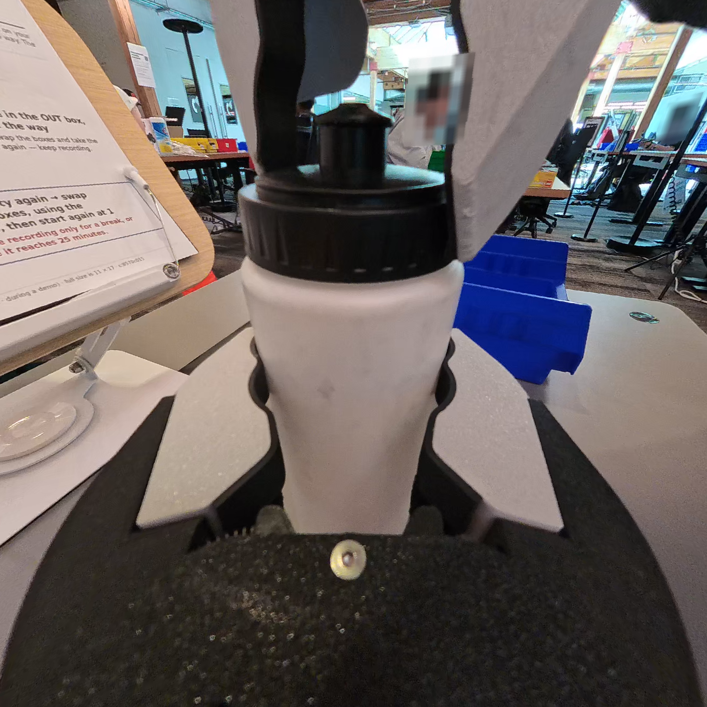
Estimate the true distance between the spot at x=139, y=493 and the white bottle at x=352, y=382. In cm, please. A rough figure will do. Approximately 5 centimetres.
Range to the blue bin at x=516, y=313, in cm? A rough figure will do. Approximately 28 centimetres.
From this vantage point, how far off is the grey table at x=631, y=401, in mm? Approximately 301 millimetres.
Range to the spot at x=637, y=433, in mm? Approximately 268 millimetres.
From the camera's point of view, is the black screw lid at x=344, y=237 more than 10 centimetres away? Nope.
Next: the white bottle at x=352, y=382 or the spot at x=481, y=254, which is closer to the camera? The white bottle at x=352, y=382.
